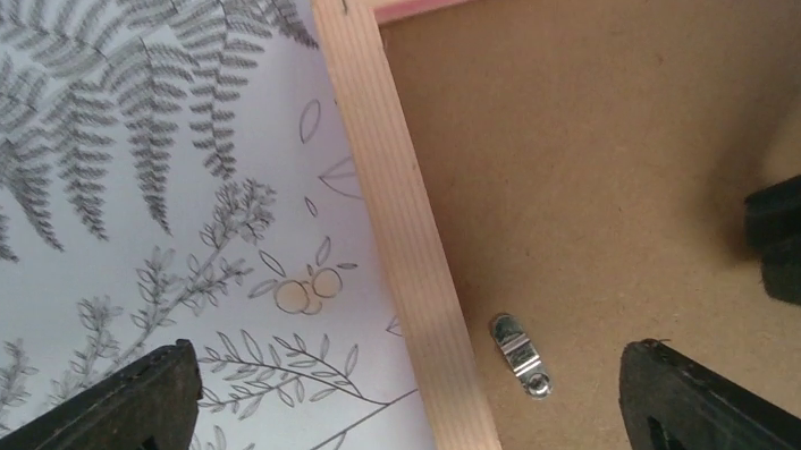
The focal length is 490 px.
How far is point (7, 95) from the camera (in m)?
0.140
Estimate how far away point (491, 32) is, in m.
0.136
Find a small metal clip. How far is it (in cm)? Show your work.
Pixel: (519, 356)
Edge pixels: (498, 315), (544, 397)
Apparent span = sqrt((544 - 498)^2 + (397 - 315)^2) = 94 px
Actual span: about 2.5 cm
Distance = focal length * actual span / apparent span = 490 * 2.5 / 94 = 13.0 cm
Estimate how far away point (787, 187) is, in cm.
11.7
